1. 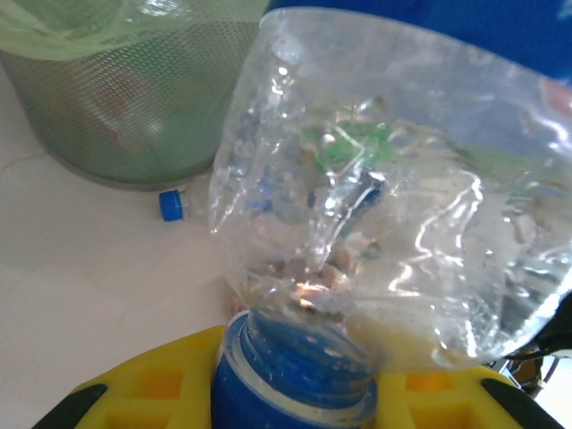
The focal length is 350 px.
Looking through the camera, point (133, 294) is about 33 cm away.
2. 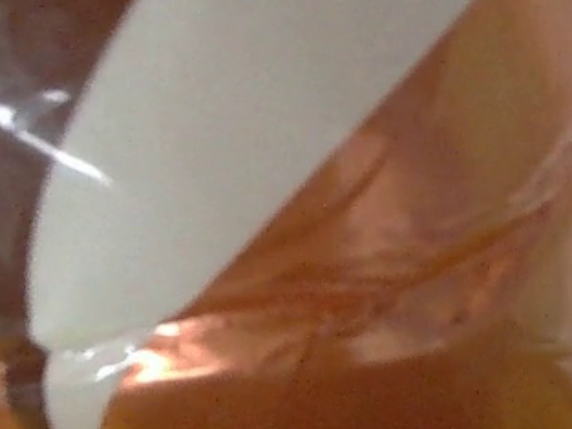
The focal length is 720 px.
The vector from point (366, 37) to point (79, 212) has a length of 3 cm.
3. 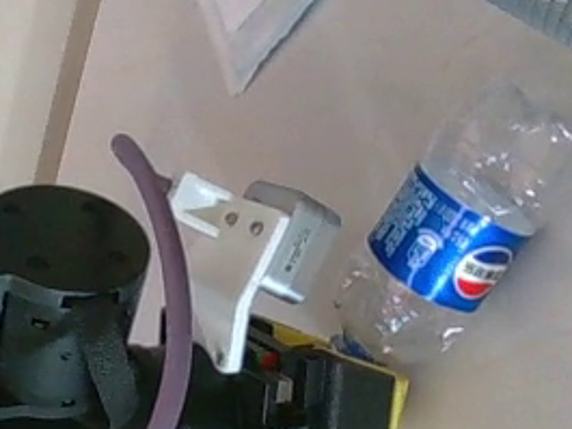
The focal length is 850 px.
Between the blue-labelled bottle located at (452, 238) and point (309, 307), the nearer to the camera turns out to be the blue-labelled bottle located at (452, 238).
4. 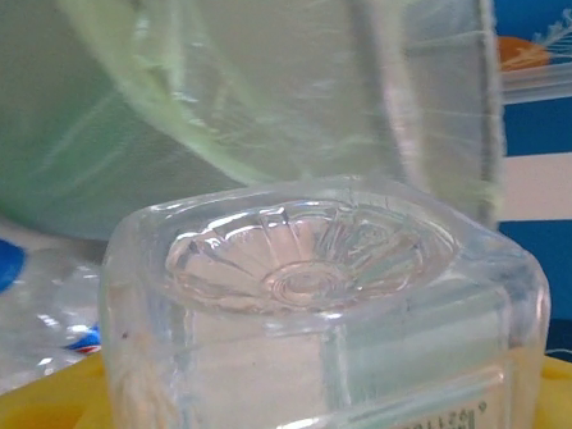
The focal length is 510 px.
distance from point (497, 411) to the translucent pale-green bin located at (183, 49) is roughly 13 cm
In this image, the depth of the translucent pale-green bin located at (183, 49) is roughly 15 cm.
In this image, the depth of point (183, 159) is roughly 20 cm.
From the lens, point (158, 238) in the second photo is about 6 cm away.
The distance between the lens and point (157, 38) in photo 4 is 16 cm.
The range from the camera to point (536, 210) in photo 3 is 36 cm.
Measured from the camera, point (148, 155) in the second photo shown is 6 cm away.
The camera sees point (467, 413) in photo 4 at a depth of 6 cm.
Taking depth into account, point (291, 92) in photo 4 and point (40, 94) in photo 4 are 14 cm apart.
